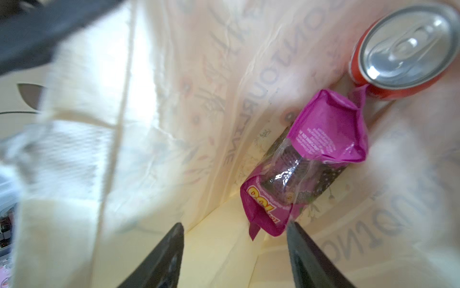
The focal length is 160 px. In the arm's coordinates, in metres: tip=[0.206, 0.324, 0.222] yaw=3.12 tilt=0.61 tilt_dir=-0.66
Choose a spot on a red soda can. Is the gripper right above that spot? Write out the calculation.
Red soda can: pixel (405, 50)
Where the gripper would land: (275, 181)
Error right in the image ≈ 0.095 m
Error up in the image ≈ 0.109 m
Image right, in the arm's axes = (cos(yaw), sin(yaw)) = (cos(3.12), sin(3.12)) = (-1.000, 0.022)
Image up, in the arm's axes = (-sin(yaw), cos(yaw)) = (-0.022, -1.000)
Move = error right × image right + error up × image up = 0.095 × (-1.000, 0.022) + 0.109 × (-0.022, -1.000) = (-0.097, -0.107) m
Goal = tip + move = (0.206, 0.324) + (-0.097, -0.107) = (0.109, 0.217) m
Length of the move = √((-0.097)² + (-0.107)²) = 0.144 m
Lined up (within 0.02 m)? 0.144 ≥ 0.02, so no
